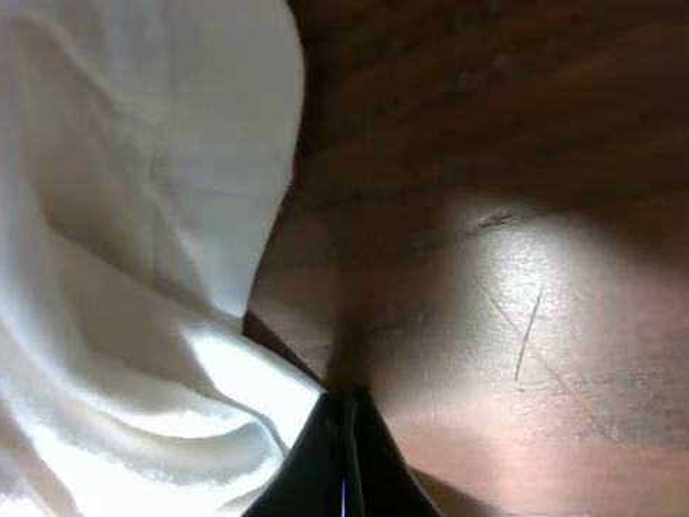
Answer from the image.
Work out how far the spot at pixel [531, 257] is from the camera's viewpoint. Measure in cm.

6.9

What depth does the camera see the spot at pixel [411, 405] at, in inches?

3.6

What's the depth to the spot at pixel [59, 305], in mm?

80

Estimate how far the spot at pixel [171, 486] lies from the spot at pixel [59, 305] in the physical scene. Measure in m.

0.047

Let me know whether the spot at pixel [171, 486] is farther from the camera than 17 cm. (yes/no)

no

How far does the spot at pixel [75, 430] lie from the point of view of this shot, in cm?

9.6

